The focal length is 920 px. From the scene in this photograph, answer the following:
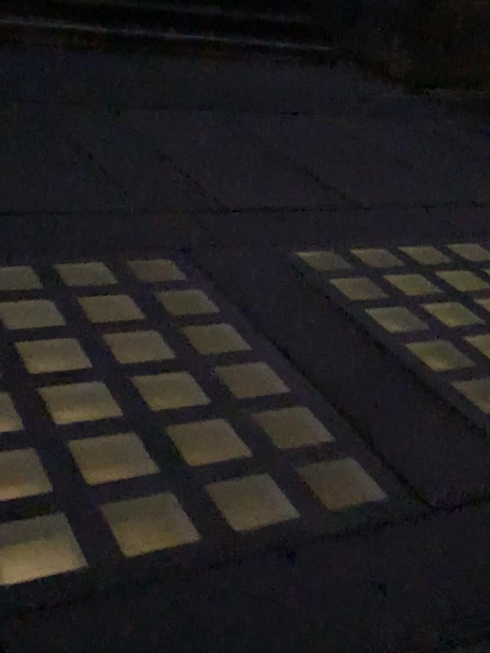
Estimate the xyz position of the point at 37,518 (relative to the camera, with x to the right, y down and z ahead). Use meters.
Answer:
(-0.48, 0.45, 2.15)

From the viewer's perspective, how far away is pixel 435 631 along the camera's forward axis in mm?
1980

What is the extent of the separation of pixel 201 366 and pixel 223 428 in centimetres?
34

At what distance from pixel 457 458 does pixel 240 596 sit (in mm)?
903

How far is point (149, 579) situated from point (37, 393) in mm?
806

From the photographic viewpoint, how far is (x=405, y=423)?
108 inches

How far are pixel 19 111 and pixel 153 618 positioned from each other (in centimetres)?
371

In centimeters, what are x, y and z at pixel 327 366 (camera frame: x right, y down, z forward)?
(27, 13, 300)

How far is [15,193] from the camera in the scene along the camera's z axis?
4.00 m

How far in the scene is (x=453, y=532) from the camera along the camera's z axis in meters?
2.30

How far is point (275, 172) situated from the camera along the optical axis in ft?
16.0

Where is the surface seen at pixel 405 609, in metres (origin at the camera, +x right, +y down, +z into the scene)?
(0.36, 0.63, 2.02)

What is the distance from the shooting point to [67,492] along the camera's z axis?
2.25 m

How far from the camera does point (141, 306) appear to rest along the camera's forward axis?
321 centimetres

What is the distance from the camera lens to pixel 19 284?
3.24 m

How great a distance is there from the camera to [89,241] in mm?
3660
